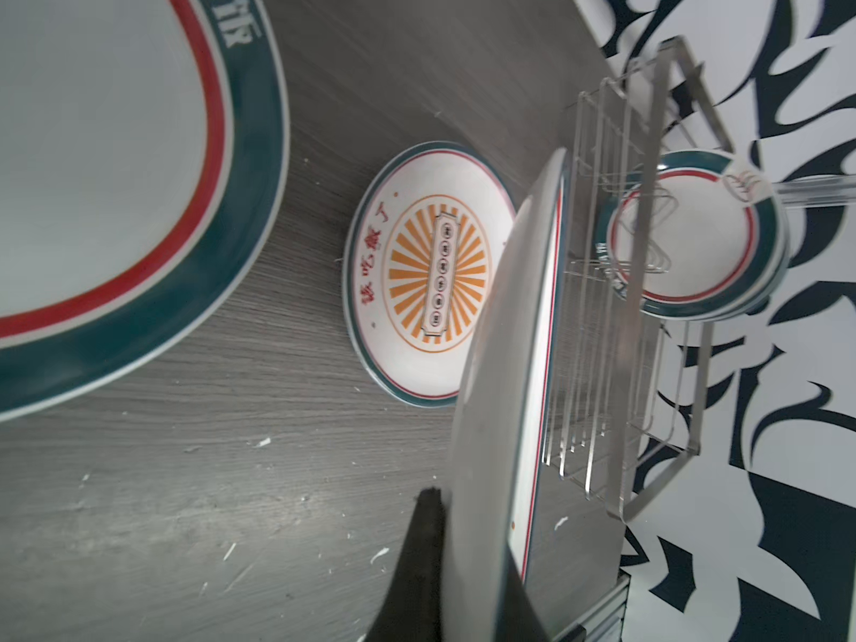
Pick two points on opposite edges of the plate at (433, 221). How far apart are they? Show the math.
True size ≈ 16.5 cm
Edge pixels: (379, 385), (457, 144)
Size in the image = √((457 - 379)² + (385 - 144)²) = 253 px
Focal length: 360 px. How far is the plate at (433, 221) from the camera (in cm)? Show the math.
Depth = focal length × true size / size in the image = 360 × 16.5 / 253 = 23.5 cm
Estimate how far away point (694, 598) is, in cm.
63.8
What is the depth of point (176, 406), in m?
0.18
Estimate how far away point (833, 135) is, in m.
0.54
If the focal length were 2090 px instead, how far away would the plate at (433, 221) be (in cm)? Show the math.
Depth = focal length × true size / size in the image = 2090 × 16.5 / 253 = 136.3 cm
